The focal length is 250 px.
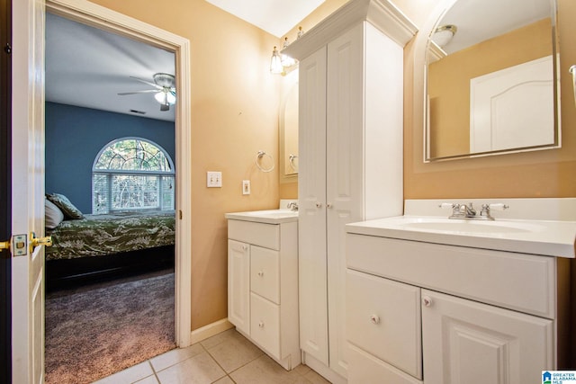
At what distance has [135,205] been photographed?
5129 millimetres

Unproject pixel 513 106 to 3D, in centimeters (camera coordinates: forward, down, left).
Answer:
(108, -37, -98)

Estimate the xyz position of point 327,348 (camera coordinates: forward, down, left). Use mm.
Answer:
(1327, 839, -210)

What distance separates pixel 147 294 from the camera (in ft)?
8.34

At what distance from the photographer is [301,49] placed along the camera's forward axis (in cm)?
149

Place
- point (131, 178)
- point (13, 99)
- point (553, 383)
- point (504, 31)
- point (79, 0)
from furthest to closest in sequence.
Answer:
point (131, 178), point (79, 0), point (504, 31), point (13, 99), point (553, 383)

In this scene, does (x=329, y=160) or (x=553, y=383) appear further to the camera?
(x=329, y=160)

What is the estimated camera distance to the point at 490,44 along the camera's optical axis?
1142 mm

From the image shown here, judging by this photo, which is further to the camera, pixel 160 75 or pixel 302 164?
pixel 160 75

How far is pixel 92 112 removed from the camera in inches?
177

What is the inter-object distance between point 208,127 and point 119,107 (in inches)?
148

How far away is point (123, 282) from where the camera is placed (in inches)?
113

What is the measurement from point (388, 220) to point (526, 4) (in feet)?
3.57

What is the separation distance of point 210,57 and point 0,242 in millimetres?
1614

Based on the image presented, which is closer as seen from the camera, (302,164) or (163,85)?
(302,164)

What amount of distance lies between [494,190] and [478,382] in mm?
793

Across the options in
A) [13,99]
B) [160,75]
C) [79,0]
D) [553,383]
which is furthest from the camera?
[160,75]

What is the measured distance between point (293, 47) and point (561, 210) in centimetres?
148

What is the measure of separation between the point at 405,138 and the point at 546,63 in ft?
1.97

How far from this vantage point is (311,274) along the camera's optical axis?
1418mm

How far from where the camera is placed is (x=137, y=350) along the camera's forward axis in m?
1.64

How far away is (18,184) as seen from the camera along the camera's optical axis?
0.73m

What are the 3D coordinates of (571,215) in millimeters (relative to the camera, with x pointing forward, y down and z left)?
(939, 89, -1076)
